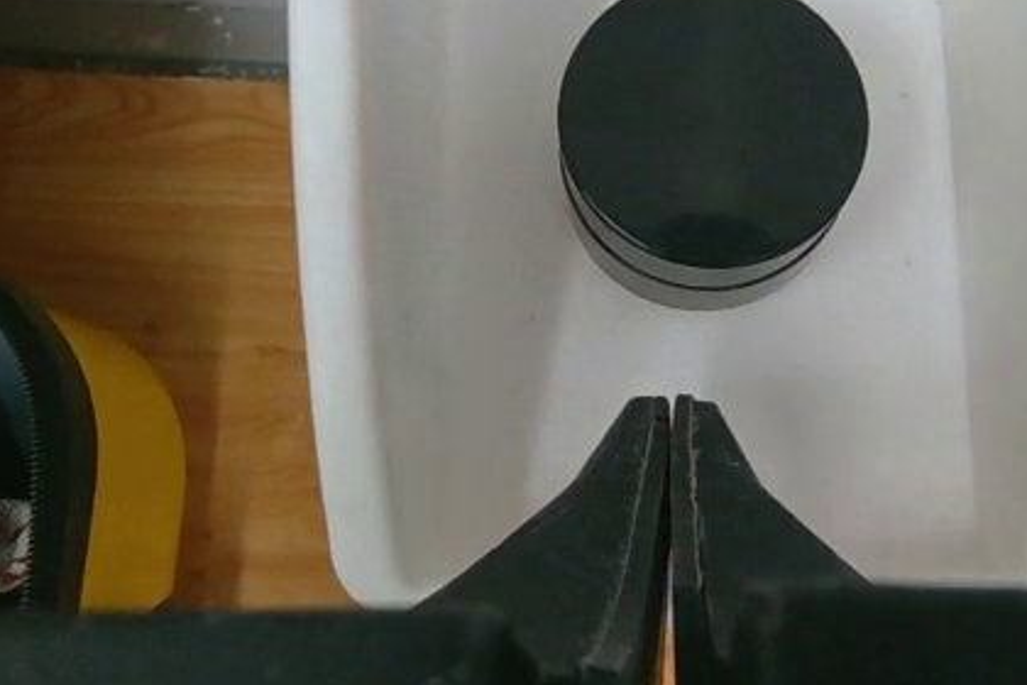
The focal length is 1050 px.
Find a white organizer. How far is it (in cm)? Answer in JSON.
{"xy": [380, 206], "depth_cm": 13.9}
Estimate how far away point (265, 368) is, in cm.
37.5
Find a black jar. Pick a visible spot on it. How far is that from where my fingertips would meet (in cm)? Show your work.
Where the fingertips would meet: at (626, 422), depth ≈ 14.9 cm
Black jar: at (710, 135), depth ≈ 14.3 cm
Forward = object depth − fingertip depth = 14.3 − 14.9 = -0.6 cm
Right of the fingertips ≈ 1.2 cm
Down from the fingertips ≈ -4.0 cm
Straight-line distance = √(forward² + right² + down²) = √((-0.6)² + 1.2² + (-4.0)²) = 4.2 cm
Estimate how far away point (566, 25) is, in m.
0.184
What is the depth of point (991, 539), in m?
0.163
